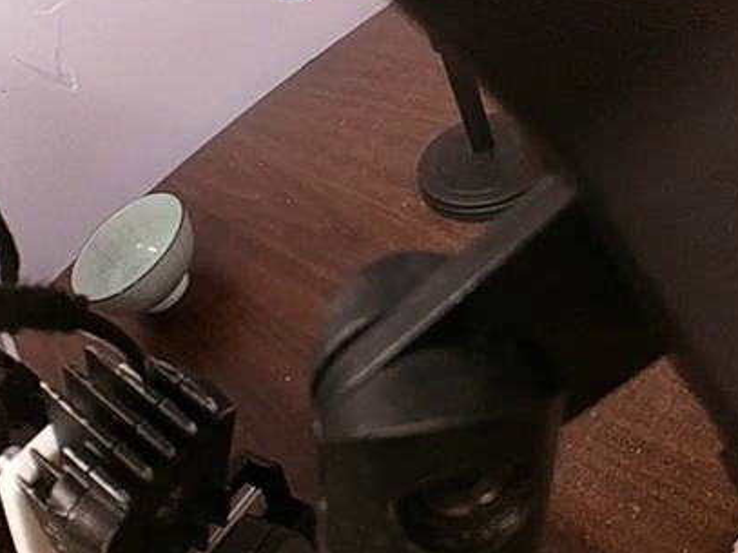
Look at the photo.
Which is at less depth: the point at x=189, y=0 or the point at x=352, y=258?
The closer one is the point at x=352, y=258.

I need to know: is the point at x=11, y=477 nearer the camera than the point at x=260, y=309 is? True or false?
true

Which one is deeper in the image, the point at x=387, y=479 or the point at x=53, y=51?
the point at x=53, y=51

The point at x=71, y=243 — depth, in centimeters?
Approximately 64.9 cm.

